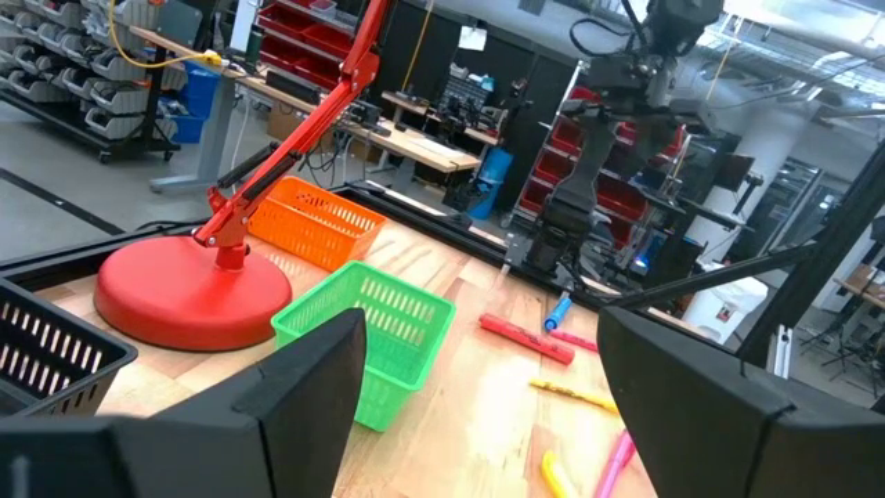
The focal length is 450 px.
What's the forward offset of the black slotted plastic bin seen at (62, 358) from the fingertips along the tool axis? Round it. Around 12 cm to go.
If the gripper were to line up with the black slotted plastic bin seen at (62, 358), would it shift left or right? Hmm, left.
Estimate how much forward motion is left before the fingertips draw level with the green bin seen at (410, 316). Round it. Something like 30 cm.
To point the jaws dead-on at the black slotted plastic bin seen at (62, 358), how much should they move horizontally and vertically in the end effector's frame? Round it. It's 23 cm left and 9 cm down in the gripper's frame.
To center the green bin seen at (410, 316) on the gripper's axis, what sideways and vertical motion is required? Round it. Aligning the claw with the green bin seen at (410, 316) in the gripper's own frame takes 5 cm left and 15 cm down.
